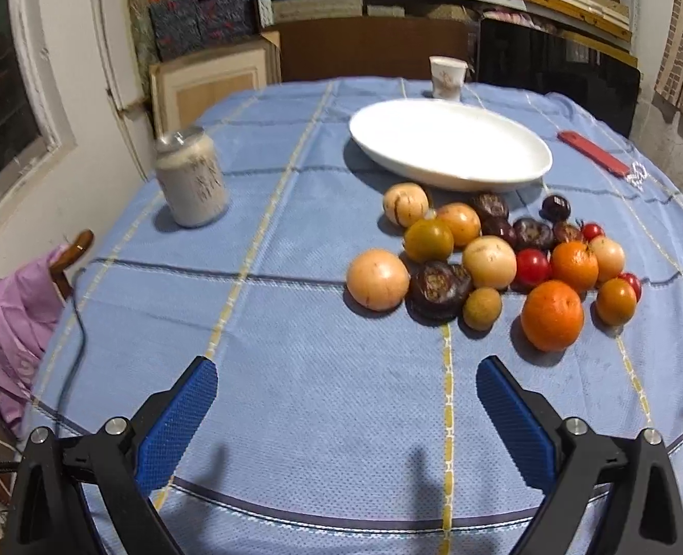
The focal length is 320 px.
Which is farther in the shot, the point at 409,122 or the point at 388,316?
the point at 409,122

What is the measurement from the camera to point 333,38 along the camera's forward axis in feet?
3.502

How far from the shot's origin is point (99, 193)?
3.364 ft

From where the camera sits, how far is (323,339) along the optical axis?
0.207 meters

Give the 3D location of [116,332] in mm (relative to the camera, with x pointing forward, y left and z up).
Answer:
(211, 187, -47)

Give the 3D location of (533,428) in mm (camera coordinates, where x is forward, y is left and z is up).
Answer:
(66, -51, -41)

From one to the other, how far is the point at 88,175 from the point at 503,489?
1496 mm

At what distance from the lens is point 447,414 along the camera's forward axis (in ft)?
0.544

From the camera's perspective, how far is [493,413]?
93 mm

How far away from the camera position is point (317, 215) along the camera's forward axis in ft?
0.969

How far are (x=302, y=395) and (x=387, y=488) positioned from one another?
0.246 ft

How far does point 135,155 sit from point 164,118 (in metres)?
0.228

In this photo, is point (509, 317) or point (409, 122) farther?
point (409, 122)

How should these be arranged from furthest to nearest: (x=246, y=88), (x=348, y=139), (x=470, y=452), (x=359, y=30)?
(x=246, y=88), (x=359, y=30), (x=348, y=139), (x=470, y=452)

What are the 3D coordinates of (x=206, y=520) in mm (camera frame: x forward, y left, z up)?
(125, 75, -135)

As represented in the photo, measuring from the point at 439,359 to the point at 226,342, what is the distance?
14.3 cm

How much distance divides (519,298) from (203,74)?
1.501 meters

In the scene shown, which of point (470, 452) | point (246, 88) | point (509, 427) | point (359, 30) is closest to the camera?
point (509, 427)

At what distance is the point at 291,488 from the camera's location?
0.142m

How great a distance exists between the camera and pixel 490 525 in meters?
0.115

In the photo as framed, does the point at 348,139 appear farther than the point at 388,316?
Yes

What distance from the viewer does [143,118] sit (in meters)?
1.201

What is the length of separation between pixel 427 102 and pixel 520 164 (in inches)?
7.27
